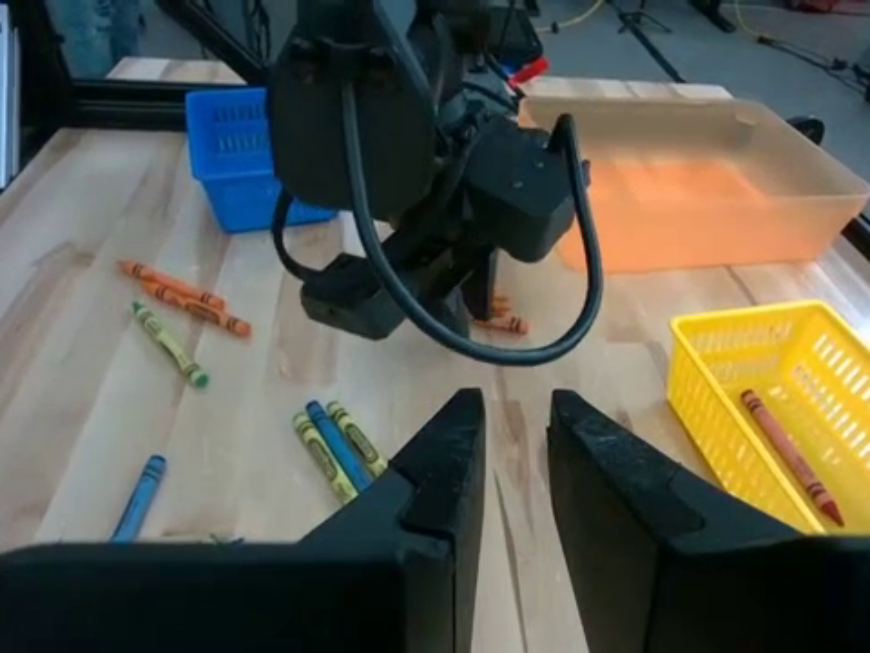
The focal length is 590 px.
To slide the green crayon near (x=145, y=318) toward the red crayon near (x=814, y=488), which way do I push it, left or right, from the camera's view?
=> right
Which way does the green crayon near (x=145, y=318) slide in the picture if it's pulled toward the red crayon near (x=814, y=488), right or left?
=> right
